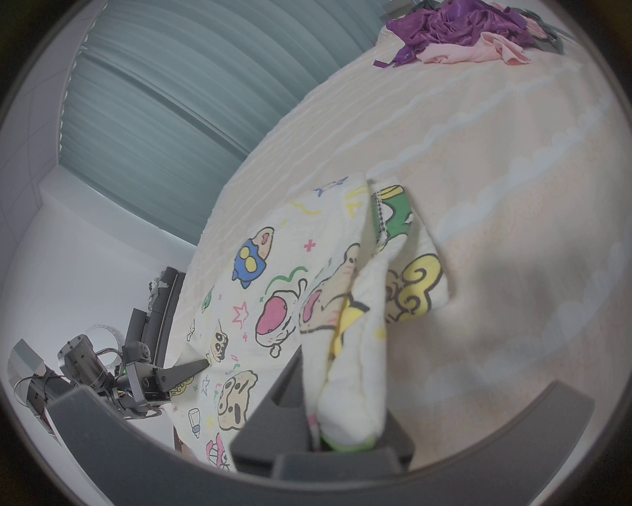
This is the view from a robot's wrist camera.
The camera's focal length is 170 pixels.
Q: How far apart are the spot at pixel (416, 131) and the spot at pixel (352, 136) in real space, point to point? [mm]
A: 92 mm
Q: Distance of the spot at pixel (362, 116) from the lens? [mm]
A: 201 mm
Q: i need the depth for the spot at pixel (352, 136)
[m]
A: 0.191 m
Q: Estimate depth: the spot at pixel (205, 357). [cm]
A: 17.0 cm
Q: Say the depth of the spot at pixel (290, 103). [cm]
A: 102.2 cm
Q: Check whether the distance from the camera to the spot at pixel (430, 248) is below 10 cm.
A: Yep
